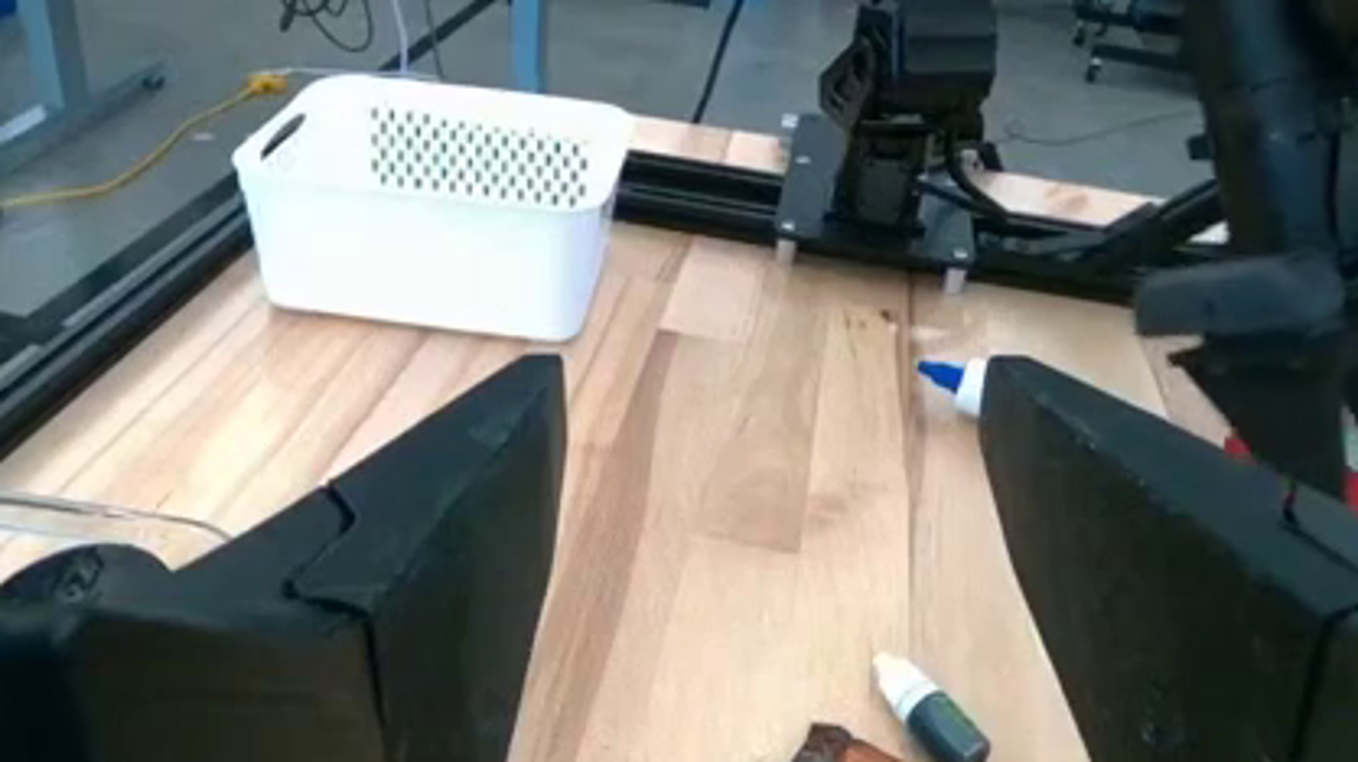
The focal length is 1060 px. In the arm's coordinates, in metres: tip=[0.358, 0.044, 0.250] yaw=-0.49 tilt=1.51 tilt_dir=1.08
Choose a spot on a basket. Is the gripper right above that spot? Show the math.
Basket: pixel (385, 203)
Where the gripper would land: below the image
Offset right in the image ≈ -0.146 m
Offset up in the image ≈ 0.393 m
Image right, in the arm's axes = (cos(yaw), sin(yaw)) = (cos(-0.49), sin(-0.49)) = (0.882, -0.471)
Image up, in the arm's axes = (-sin(yaw), cos(yaw)) = (0.471, 0.882)
Move = offset right × image right + offset up × image up = -0.146 × (0.882, -0.471) + 0.393 × (0.471, 0.882) = (0.056, 0.415) m
New position = tip + move = (0.358, 0.044) + (0.056, 0.415) = (0.414, 0.459) m
Length of the move = √(0.056² + 0.415²) = 0.419 m
Lined up (within 0.02 m)? 0.419 ≥ 0.02, so no
